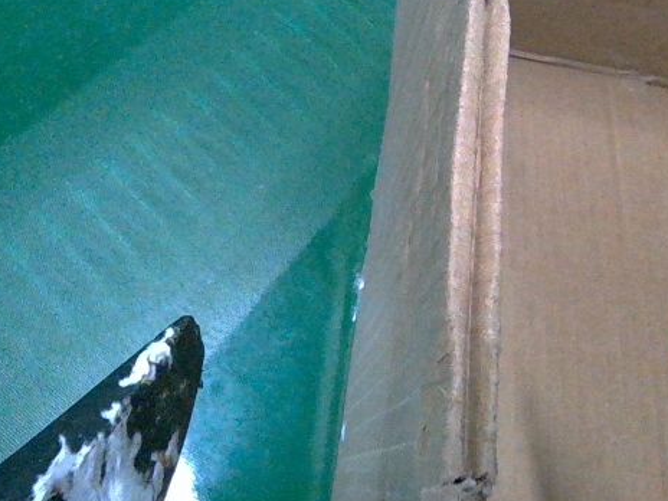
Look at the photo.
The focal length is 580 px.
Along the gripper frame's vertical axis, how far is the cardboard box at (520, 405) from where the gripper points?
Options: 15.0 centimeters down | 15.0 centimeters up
15.0 centimeters down
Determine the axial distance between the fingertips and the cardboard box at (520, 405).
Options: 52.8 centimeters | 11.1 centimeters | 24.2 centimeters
11.1 centimeters
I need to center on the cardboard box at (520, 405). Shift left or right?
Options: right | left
right
